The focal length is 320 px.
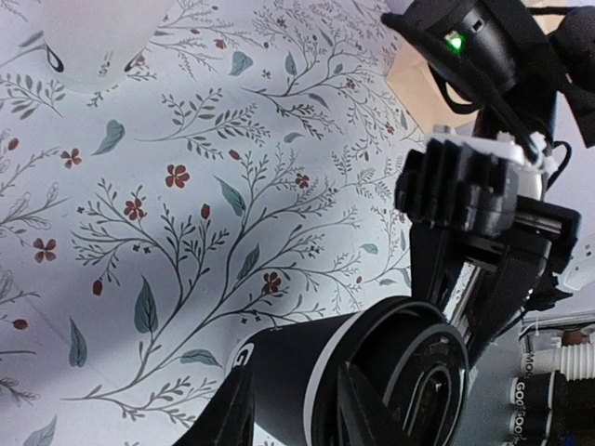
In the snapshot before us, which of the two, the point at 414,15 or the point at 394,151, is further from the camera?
the point at 394,151

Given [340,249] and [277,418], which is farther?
[340,249]

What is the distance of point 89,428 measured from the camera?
0.12 metres

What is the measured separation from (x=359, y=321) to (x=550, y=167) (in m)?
0.10

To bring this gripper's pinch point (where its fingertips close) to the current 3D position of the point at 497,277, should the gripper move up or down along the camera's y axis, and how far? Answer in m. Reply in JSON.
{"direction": "up", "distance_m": 0.024}

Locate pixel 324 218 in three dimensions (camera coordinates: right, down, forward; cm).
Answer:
(2.5, 0.0, 26.4)

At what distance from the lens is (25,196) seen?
0.422 feet

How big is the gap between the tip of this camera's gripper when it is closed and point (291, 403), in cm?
3.0

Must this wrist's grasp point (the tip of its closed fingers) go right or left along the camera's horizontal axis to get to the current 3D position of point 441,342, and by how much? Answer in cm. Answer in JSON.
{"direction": "right", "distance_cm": 5.8}

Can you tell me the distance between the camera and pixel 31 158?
133mm

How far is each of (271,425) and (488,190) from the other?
0.430 feet

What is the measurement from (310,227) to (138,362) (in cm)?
16.1

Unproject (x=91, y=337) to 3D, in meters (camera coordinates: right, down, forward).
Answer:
(-0.108, 0.063, 0.136)

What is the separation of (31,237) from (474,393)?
0.56 m

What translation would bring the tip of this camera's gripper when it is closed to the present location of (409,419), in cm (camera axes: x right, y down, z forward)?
(4.3, 2.4, 0.4)

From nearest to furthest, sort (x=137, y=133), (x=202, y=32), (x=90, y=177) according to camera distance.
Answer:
1. (x=90, y=177)
2. (x=137, y=133)
3. (x=202, y=32)

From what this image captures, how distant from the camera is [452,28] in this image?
0.400 ft

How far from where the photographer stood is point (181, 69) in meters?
0.21

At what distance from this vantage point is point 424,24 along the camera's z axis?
0.13 metres

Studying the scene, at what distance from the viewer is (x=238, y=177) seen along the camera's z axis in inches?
8.65

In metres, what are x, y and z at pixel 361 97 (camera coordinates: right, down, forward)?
(0.078, -0.143, 0.350)

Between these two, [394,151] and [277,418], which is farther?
[394,151]

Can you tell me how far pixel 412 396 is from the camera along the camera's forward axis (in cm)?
10.1

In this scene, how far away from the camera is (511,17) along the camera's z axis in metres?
0.11

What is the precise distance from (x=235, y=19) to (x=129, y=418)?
0.32 m

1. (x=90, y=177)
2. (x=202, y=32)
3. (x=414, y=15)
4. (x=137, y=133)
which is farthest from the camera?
(x=202, y=32)

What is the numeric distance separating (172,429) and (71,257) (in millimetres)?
114
